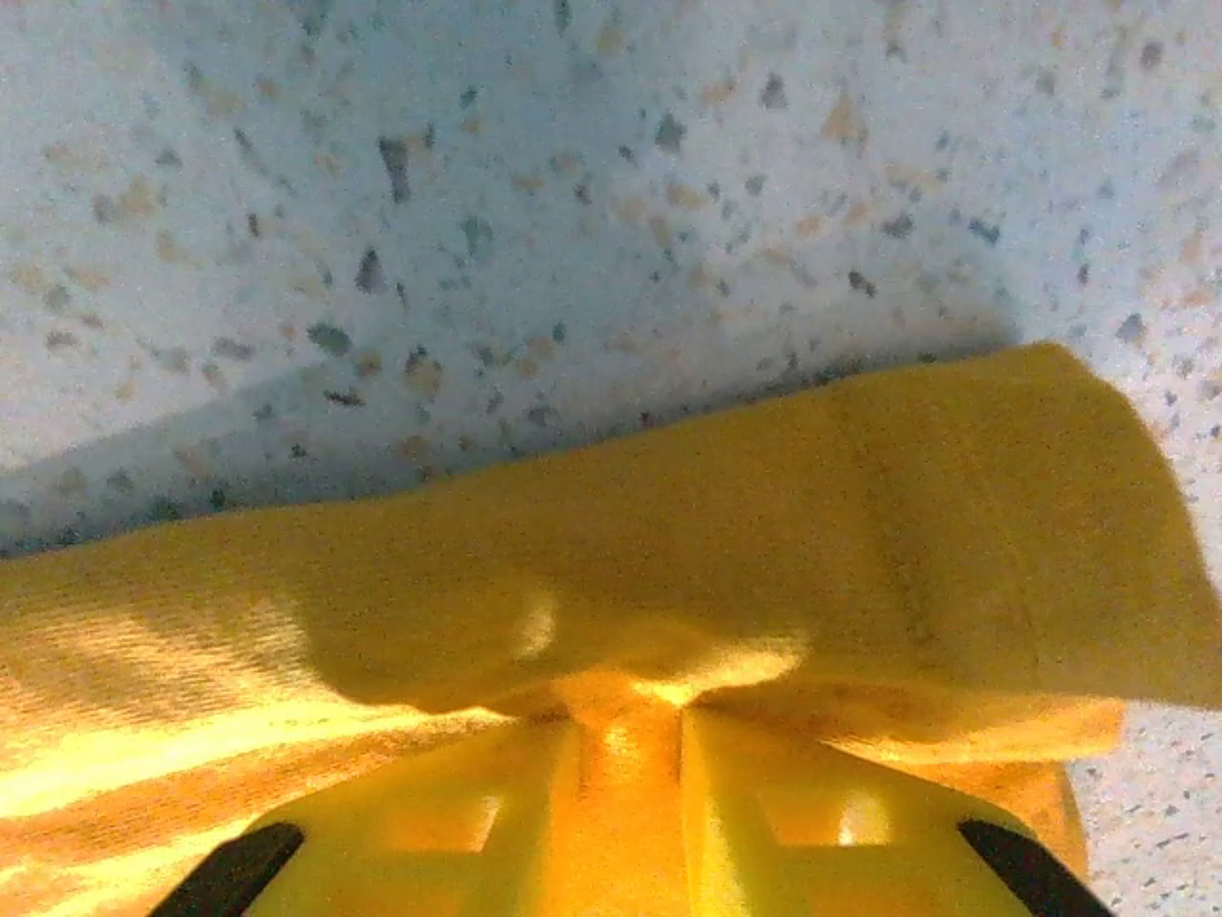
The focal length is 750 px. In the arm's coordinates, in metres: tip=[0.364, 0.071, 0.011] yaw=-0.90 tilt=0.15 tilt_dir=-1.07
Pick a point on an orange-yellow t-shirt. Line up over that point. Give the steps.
Orange-yellow t-shirt: pixel (764, 533)
Going straight down, the gripper lands at: (625, 743)
Offset right in the picture ≈ 0.012 m
Offset up in the picture ≈ 0.034 m
Picture right, in the arm's axes = (cos(yaw), sin(yaw)) = (cos(-0.90), sin(-0.90)) = (0.622, -0.783)
Picture up, in the arm's axes = (-sin(yaw), cos(yaw)) = (0.783, 0.622)
Move = offset right × picture right + offset up × picture up = 0.012 × (0.622, -0.783) + 0.034 × (0.783, 0.622) = (0.034, 0.012) m
Goal = tip + move = (0.364, 0.071) + (0.034, 0.012) = (0.398, 0.083) m
Distance to move = √(0.034² + 0.012²) = 0.036 m
Lined up to begin with (within 0.02 m)? 0.036 ≥ 0.02, so no
